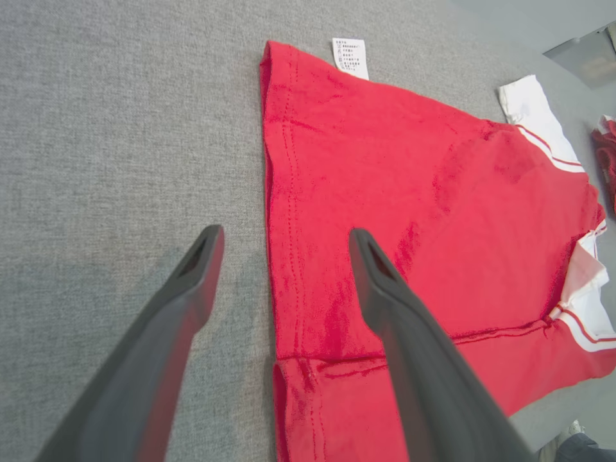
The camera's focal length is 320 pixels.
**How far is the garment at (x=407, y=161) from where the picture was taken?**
Around 22.3 cm.

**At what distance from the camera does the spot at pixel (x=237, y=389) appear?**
Around 15.0 cm.

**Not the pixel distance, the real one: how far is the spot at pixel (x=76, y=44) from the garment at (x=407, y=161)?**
Around 20.1 cm.

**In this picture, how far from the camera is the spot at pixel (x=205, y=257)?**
Around 8.7 cm.

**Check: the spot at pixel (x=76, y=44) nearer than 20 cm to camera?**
Yes.

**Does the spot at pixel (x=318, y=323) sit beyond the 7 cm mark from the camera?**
Yes.

